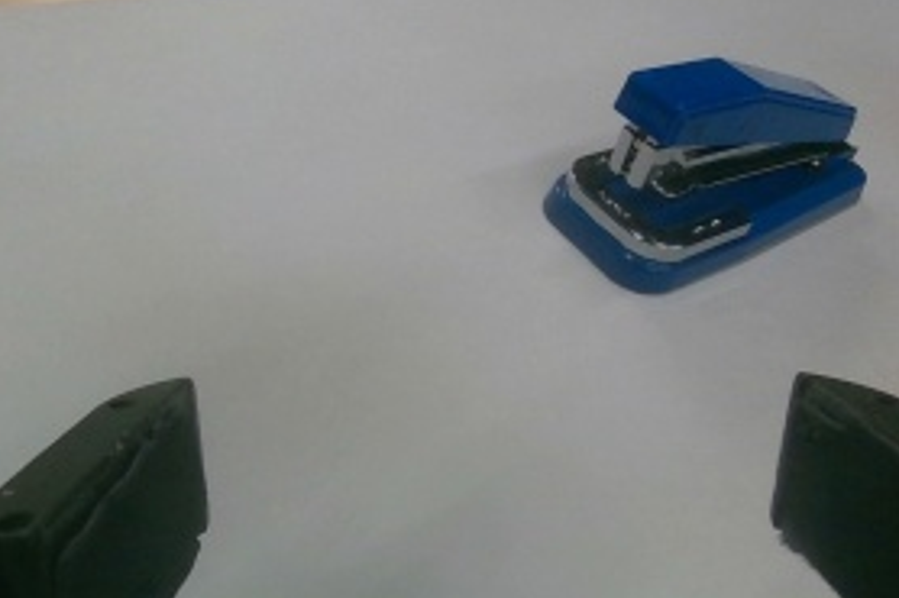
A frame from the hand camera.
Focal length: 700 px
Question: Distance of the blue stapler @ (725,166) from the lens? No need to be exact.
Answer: Approximately 24 centimetres

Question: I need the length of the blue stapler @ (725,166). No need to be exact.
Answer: Approximately 10 centimetres

